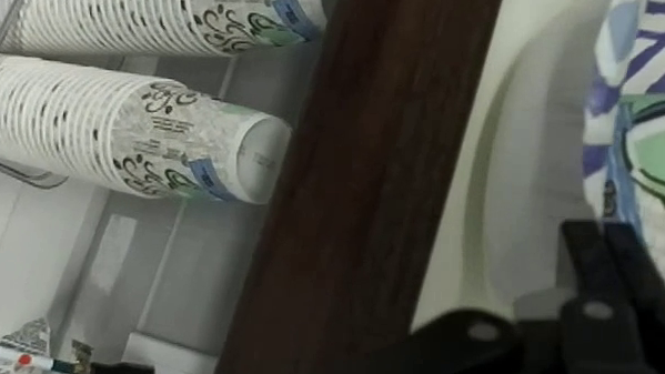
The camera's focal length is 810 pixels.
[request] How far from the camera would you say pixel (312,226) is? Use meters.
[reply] roughly 0.226m
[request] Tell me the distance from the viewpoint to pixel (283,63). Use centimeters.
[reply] roughly 72.5cm
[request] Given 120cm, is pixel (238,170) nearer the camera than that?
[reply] yes
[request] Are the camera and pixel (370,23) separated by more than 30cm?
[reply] no
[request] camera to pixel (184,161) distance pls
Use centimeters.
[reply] roughly 55.9cm
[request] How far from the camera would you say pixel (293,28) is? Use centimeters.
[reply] roughly 59.4cm
